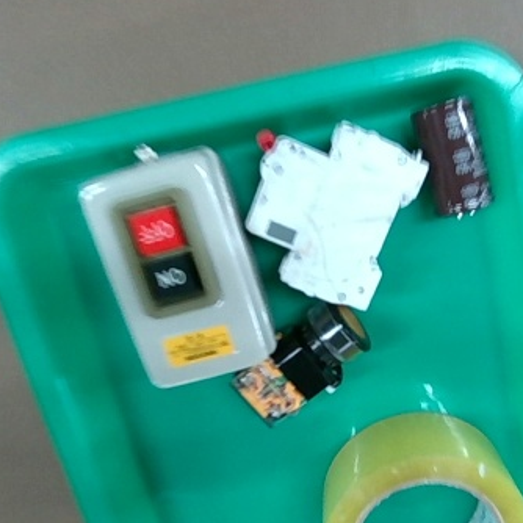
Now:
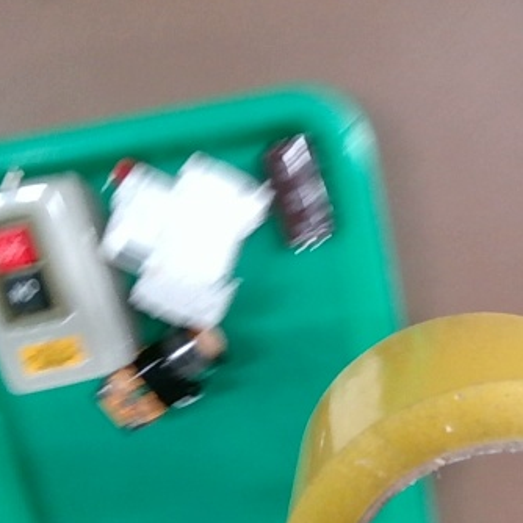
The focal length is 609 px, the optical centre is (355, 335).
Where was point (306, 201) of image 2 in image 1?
[460, 171]
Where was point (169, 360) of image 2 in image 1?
[312, 348]
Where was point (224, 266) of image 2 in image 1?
[379, 243]
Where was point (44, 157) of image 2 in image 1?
[172, 128]
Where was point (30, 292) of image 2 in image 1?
[182, 277]
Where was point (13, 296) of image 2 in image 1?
[163, 282]
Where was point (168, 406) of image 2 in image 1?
[308, 396]
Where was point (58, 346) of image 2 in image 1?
[209, 335]
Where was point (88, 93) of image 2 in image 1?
[215, 55]
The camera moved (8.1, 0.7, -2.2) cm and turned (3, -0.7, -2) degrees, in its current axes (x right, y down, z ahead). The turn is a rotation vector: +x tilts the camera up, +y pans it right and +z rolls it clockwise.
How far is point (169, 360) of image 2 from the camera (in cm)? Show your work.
Match in image 1: (312, 348)
Lens distortion: small
Without the rotation = (312, 348) rotated by (-3, 0.7, 2) degrees = (318, 379)
Parallax in x = 318 - 169 = 149 px
Pixels from centre = 318 - 355 = -37 px
Depth = (focal length × move right - pixels from centre × move ahead) / parallax = (609 × 8.1 - (-37) × (-2.2)) / 149 = (4932.9 - 81.4) / 149 = 4851.5 / 149 = 32.6 cm
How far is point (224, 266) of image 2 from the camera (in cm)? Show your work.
Match in image 1: (379, 243)
Lens distortion: small
Without the rotation = (379, 243) rotated by (-3, 0.7, 2) degrees = (389, 276)
Parallax in x = 389 - 224 = 165 px
Pixels from centre = 389 - 355 = 34 px
Depth = (focal length × move right - pixels from centre × move ahead) / parallax = (609 × 8.1 - 34 × (-2.2)) / 165 = (4932.9 - (-74.8)) / 165 = 5007.7 / 165 = 30.3 cm
